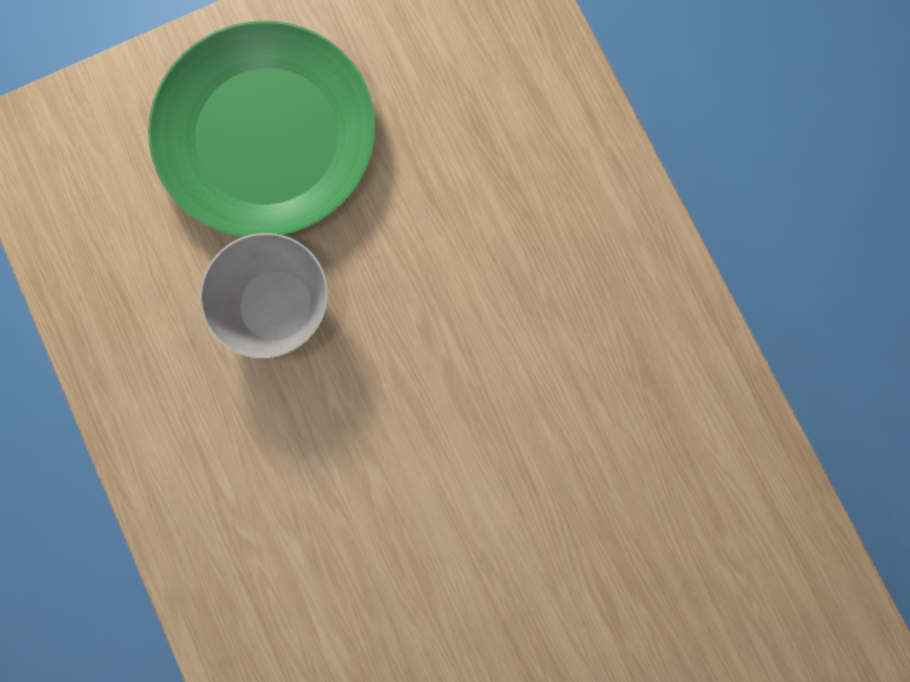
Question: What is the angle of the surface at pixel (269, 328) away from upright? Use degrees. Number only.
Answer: 90

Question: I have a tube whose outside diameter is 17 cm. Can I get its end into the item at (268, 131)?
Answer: yes

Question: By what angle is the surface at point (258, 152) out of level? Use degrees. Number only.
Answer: 0

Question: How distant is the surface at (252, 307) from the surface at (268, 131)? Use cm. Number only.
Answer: 22

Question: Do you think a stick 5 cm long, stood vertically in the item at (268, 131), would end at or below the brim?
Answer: no

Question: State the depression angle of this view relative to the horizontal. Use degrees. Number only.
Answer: 82

